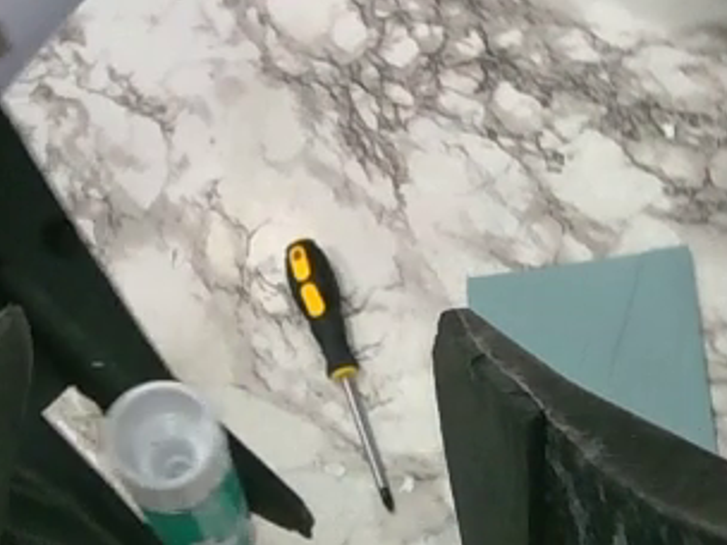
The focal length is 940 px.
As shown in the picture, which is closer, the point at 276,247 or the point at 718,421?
the point at 718,421

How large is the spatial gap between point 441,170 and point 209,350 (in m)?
0.174

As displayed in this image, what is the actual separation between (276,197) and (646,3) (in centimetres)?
24.1

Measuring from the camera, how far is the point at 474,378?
0.123m

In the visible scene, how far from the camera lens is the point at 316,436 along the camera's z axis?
51.3cm

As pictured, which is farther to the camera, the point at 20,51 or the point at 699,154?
the point at 20,51

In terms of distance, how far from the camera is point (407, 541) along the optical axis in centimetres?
47.3

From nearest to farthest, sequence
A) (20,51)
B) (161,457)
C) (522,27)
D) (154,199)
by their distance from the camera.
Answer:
(161,457) < (522,27) < (154,199) < (20,51)

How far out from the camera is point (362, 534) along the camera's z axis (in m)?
0.483

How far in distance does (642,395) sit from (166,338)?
283 mm

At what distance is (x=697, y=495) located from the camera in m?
0.078

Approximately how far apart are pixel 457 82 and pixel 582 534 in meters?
0.494

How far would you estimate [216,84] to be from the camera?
641 millimetres

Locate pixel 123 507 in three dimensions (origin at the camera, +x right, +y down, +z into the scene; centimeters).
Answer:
(-4.9, 4.8, 19.0)

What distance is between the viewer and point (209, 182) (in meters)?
0.612

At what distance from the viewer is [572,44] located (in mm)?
533

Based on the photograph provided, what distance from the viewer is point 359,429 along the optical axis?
497 millimetres

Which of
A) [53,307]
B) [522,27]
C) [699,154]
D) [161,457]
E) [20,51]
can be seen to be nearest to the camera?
[161,457]

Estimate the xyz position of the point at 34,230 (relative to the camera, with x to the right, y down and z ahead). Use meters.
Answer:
(-0.068, -0.008, 0.187)

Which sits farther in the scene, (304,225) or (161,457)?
(304,225)

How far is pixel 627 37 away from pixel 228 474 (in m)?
0.422

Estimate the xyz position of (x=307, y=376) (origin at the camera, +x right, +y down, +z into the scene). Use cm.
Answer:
(-3.2, 5.8, 52.9)

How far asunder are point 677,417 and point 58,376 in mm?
322
